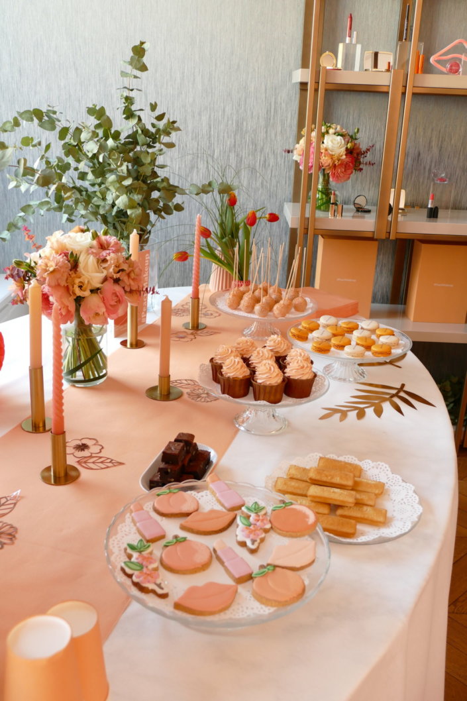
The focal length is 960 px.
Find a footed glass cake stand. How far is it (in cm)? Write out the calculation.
Pixel: (261, 409)
Endpoints: (200, 383), (322, 395)
Size in pixels = sqrt((322 - 200)^2 + (395 - 383)^2) = 123 px
True size ≈ 23.1 cm
Depth = focal length * true size / size in pixels = 960 * 23.1 / 123 = 180.3 cm
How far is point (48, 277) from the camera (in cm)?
174.5
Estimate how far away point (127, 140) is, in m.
2.263
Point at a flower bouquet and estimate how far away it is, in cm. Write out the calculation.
Pixel: (80, 293)
Endpoints: (71, 232), (94, 383)
Size in pixels = sqrt((94 - 71)^2 + (383 - 232)^2) = 153 px
True size ≈ 28.8 cm
Depth = focal length * true size / size in pixels = 960 * 28.8 / 153 = 180.7 cm
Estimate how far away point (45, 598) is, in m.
1.355
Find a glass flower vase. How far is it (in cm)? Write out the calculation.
Pixel: (84, 352)
Endpoints: (77, 309), (85, 386)
Size in pixels = sqrt((85 - 77)^2 + (386 - 309)^2) = 77 px
True size ≈ 15.6 cm
Depth = focal length * true size / size in pixels = 960 * 15.6 / 77 = 194.5 cm
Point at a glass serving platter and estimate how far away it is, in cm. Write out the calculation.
Pixel: (214, 571)
Endpoints: (105, 546), (324, 578)
Size in pixels = sqrt((324 - 105)^2 + (578 - 546)^2) = 221 px
True size ≈ 30.8 cm
Depth = focal length * true size / size in pixels = 960 * 30.8 / 221 = 133.8 cm
